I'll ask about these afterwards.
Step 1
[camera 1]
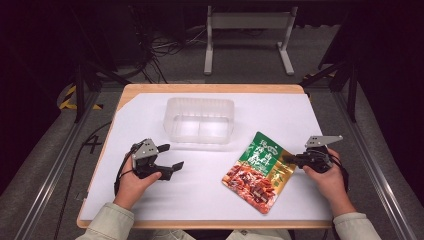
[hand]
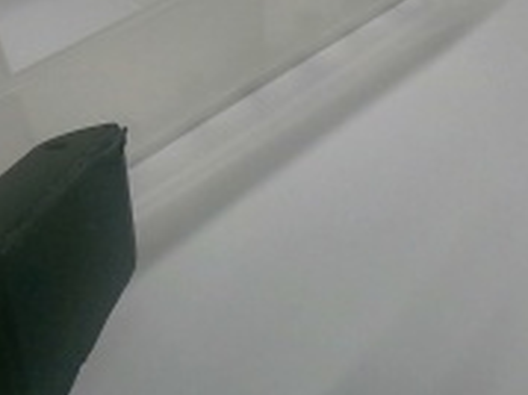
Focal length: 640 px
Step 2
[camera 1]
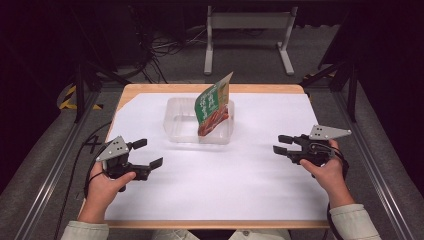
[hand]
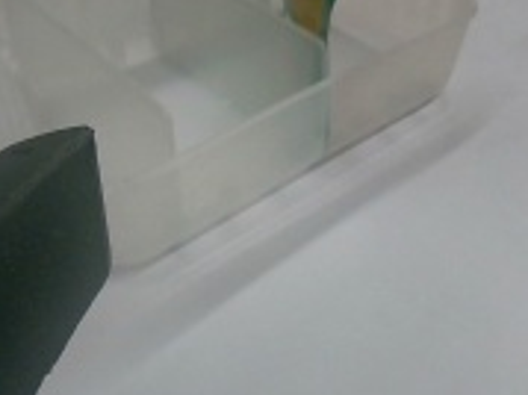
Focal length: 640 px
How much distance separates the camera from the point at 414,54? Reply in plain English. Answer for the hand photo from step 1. The camera is separated from the point at 414,54 by 230 mm.
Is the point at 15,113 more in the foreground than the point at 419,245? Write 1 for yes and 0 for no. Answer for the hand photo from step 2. 1
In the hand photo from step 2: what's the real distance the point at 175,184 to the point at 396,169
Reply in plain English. Between the point at 175,184 and the point at 396,169, the distance is 117 mm.
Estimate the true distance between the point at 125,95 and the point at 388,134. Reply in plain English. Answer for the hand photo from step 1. The segment joining the point at 125,95 and the point at 388,134 has a length of 82 mm.
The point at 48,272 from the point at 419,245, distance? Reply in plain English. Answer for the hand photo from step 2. The distance of the point at 48,272 from the point at 419,245 is about 196 mm.
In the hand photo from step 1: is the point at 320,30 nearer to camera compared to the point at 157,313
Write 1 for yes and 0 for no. 0
